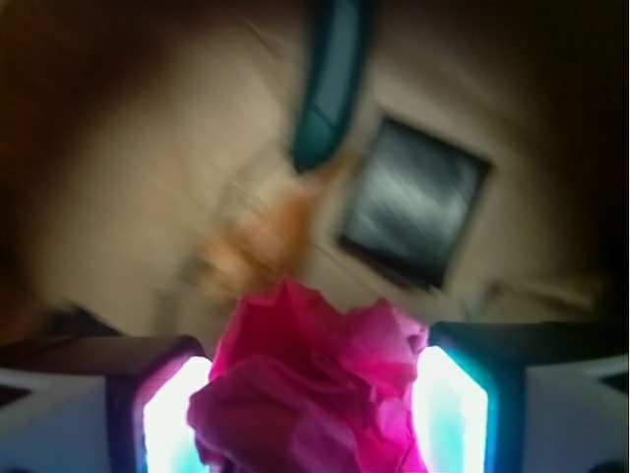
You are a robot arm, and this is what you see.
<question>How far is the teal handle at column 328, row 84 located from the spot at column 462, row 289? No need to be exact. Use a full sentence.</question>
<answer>The estimated distance from the spot at column 462, row 289 to the teal handle at column 328, row 84 is 9 cm.</answer>
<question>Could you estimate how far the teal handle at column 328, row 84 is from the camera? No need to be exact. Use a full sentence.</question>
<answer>From the lens, the teal handle at column 328, row 84 is about 11 cm away.</answer>
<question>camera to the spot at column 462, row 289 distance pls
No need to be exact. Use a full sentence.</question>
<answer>The spot at column 462, row 289 appears at a camera distance of 13 cm.</answer>
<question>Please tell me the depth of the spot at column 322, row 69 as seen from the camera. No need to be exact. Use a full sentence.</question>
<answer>The image puts the spot at column 322, row 69 at a depth of 11 cm.</answer>
